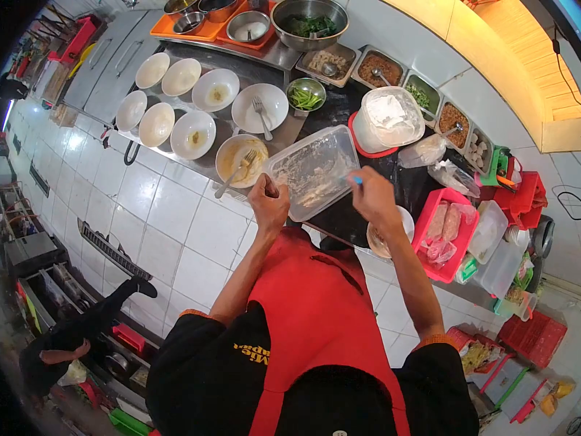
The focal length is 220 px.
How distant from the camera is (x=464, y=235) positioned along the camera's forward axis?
653mm

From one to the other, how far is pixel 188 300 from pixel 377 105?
5.949 feet

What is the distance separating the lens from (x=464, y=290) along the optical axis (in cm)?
75.6

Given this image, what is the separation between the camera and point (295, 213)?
0.588m

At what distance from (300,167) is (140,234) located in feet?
5.390

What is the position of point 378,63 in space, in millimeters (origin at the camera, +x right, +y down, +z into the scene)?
(277, -522, 572)

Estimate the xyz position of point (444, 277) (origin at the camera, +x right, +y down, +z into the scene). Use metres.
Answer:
(0.545, 0.212, 0.639)

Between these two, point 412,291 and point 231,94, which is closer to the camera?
point 412,291

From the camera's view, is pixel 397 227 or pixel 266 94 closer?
pixel 397 227

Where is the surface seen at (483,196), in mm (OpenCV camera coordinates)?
(840, -102, 705)

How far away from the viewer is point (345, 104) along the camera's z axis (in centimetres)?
66.8

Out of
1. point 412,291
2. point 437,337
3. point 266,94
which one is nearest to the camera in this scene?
point 437,337

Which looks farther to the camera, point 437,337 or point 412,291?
point 412,291

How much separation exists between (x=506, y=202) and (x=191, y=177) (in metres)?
1.895

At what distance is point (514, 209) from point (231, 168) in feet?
3.595

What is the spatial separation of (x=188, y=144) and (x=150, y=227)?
1.253 m

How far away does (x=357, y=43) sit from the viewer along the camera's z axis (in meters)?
0.566

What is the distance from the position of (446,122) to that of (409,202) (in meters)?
0.326

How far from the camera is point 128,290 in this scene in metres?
1.551

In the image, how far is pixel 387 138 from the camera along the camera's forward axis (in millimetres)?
520

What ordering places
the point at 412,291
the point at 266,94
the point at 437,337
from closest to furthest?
the point at 437,337 → the point at 412,291 → the point at 266,94

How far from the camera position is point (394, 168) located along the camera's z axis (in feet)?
2.255

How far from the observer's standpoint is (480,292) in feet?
2.461
